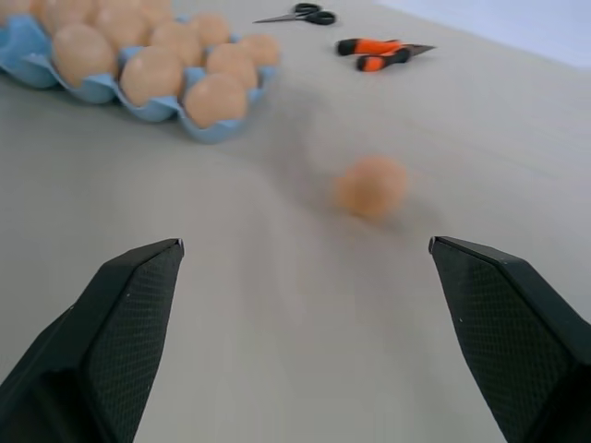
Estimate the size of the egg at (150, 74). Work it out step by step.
Physical span ≈ 5.0 cm
Endpoints: (120, 83), (183, 66)
Apparent span = √((183 - 120)² + (83 - 66)²) = 65 px
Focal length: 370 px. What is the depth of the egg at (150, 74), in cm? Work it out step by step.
Distance from the camera = focal length × physical span / apparent span = 370 × 5.0 / 65 = 28.5 cm
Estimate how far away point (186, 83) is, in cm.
29.5
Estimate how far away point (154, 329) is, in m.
0.081
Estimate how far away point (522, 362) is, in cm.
6.5
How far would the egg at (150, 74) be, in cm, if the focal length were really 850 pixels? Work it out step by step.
Distance from the camera = focal length × physical span / apparent span = 850 × 5.0 / 65 = 65.4 cm
